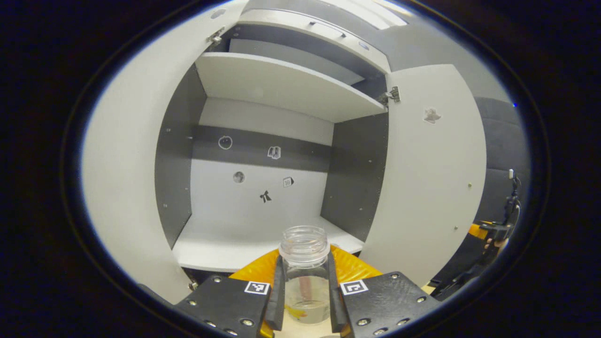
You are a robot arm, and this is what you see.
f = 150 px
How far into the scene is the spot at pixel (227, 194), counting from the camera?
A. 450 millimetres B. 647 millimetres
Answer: A. 450 millimetres
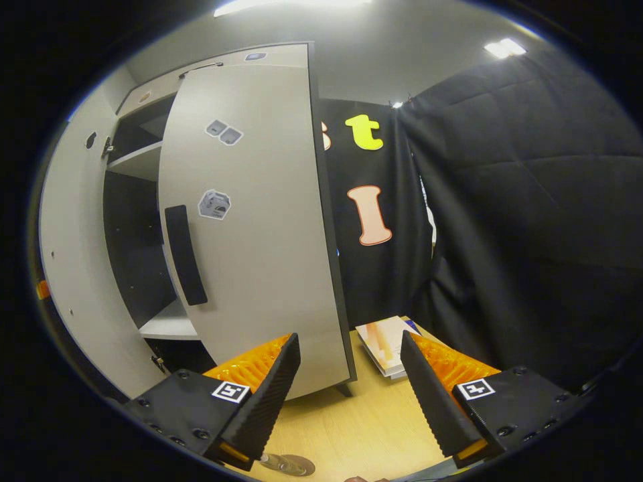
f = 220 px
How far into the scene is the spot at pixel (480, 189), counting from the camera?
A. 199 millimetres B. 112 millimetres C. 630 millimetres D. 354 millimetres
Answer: C. 630 millimetres
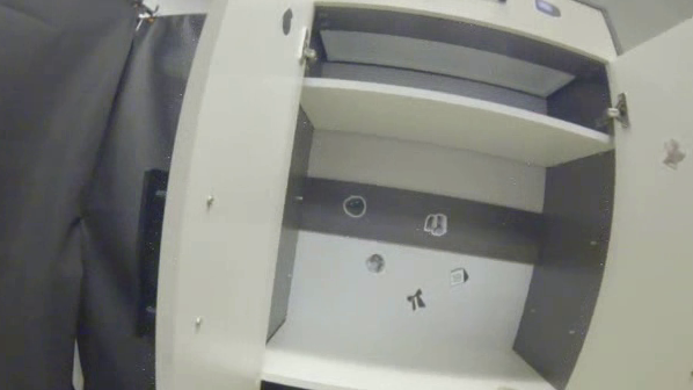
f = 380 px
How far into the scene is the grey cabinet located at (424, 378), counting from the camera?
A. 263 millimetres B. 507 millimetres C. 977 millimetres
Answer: B. 507 millimetres
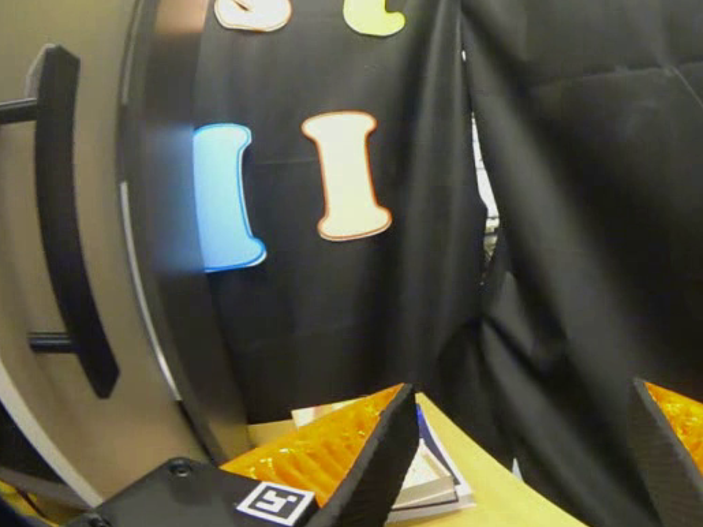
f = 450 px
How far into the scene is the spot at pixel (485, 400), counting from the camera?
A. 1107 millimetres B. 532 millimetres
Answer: A. 1107 millimetres
